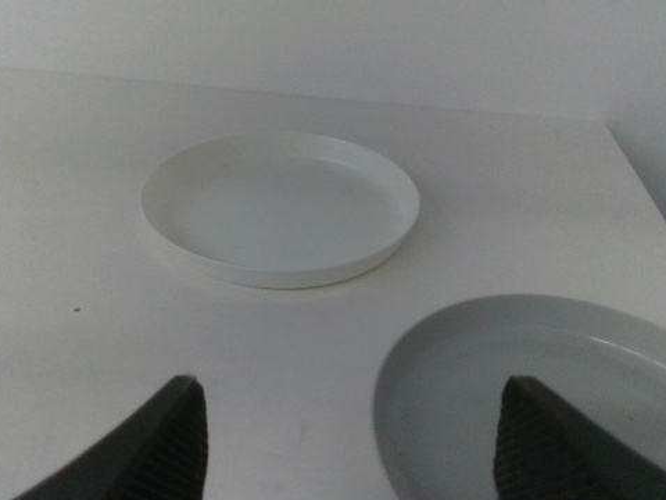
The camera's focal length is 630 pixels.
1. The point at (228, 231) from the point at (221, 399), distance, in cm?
My estimate is 14.3 centimetres.
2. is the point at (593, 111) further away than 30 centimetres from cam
yes
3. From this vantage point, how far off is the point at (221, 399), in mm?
Estimated at 288 millimetres.
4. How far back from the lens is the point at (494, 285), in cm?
The depth is 37.4 centimetres.
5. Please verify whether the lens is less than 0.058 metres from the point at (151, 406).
no
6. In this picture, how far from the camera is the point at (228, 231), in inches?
15.9 inches.
